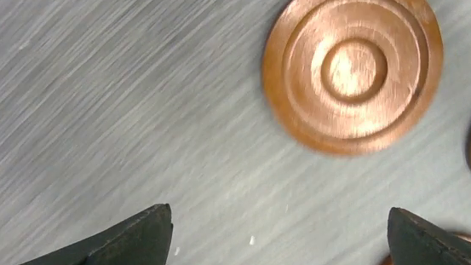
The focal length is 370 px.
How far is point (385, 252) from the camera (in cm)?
29.4
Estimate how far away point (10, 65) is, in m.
0.207
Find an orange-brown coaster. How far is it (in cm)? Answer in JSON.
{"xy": [353, 60], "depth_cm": 21.9}
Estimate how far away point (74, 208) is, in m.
0.250
